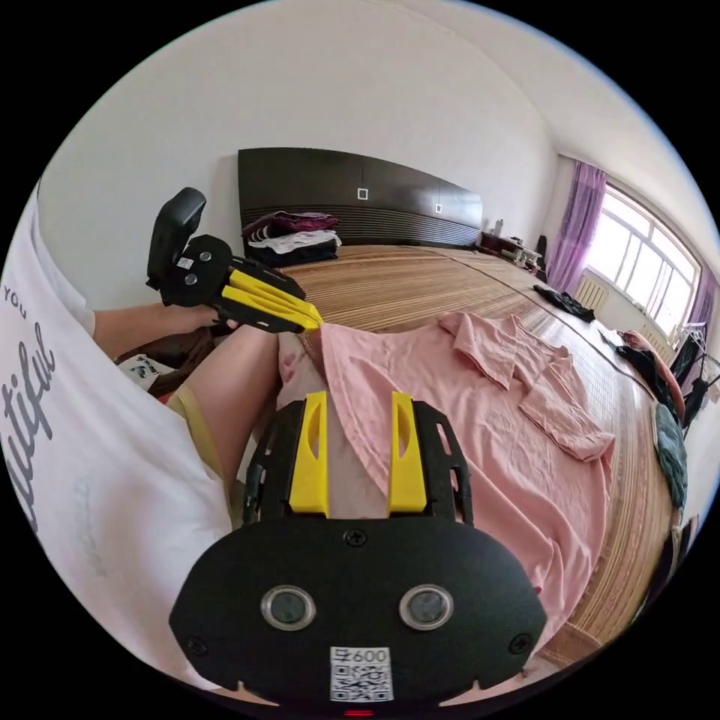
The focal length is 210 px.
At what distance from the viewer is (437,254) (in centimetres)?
120.2

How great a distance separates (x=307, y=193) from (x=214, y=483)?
140.2 centimetres

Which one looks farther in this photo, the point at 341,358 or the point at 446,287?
the point at 446,287

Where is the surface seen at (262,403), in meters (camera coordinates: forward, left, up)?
(0.445, 0.220, -0.078)

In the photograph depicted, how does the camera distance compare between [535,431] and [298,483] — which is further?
[535,431]

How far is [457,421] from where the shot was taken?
32.0 cm

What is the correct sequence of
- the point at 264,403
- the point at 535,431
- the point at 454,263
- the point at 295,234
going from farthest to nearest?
the point at 454,263
the point at 295,234
the point at 264,403
the point at 535,431

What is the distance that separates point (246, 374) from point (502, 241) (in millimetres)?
2909

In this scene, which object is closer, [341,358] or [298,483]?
[298,483]

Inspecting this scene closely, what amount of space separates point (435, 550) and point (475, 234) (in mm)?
2749

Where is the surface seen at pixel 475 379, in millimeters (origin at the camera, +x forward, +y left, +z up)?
(389, -233, -21)

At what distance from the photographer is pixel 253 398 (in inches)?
16.28

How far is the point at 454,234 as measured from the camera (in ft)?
5.666

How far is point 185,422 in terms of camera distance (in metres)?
0.280

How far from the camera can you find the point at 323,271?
0.766m

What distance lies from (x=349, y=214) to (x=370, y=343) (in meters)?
1.199

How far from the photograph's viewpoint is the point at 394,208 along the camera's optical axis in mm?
1291

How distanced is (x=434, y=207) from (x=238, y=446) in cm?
209.3

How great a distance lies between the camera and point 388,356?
42.4cm

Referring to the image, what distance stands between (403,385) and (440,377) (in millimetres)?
83

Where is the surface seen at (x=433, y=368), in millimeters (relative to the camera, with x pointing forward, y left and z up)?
(405, -146, 2)

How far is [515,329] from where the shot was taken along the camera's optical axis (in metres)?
0.569

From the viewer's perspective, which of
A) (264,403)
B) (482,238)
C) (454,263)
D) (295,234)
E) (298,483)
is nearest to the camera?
(298,483)
